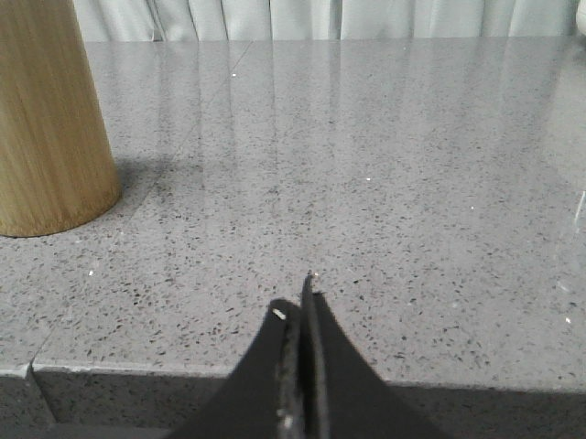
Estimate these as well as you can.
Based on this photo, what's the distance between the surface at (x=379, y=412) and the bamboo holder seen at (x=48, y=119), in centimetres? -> Roughly 23.1 cm.
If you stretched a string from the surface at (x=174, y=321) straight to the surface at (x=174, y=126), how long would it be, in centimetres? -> Roughly 24.9 cm.
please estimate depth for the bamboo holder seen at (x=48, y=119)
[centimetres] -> Roughly 23.5 cm.
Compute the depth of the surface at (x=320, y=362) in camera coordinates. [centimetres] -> Roughly 8.2 cm.
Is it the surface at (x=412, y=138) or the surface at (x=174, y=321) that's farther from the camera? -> The surface at (x=412, y=138).
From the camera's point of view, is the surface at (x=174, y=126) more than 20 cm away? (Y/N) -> Y.
